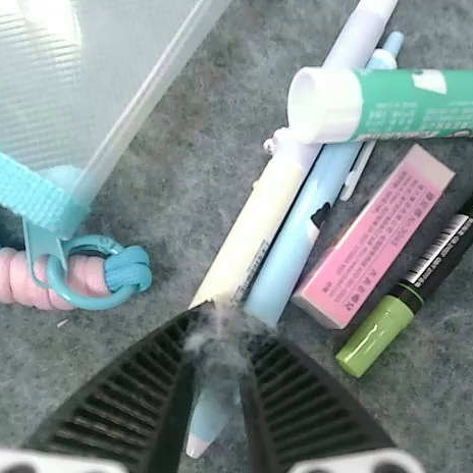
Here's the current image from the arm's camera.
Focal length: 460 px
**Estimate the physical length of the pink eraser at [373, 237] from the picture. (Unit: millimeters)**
60

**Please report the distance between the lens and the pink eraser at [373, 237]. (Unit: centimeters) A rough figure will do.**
14

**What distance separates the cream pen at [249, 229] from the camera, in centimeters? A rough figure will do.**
14

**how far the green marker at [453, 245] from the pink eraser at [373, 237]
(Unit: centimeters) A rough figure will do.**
3

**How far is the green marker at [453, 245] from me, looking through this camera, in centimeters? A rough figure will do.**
14

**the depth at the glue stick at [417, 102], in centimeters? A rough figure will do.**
13

